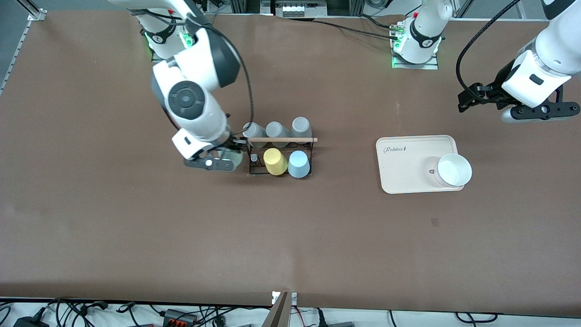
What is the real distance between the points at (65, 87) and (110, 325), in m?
0.952
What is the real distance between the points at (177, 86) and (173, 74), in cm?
4.6
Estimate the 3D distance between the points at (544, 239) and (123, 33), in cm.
185.2
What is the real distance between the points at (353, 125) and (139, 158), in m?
0.836
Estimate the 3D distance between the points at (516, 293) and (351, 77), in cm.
96.6
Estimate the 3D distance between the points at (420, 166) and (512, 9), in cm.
228.8
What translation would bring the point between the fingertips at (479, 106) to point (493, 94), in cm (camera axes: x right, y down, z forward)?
-2.9, -0.7, -9.0
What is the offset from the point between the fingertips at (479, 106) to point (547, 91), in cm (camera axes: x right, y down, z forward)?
-2.8, 1.8, -21.6
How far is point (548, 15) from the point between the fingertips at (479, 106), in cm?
26.5
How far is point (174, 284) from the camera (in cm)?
98.0
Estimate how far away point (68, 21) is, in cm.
133.8
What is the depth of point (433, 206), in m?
1.066
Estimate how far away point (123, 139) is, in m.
1.151
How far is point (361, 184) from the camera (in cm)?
109.5
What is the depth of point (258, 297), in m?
0.969
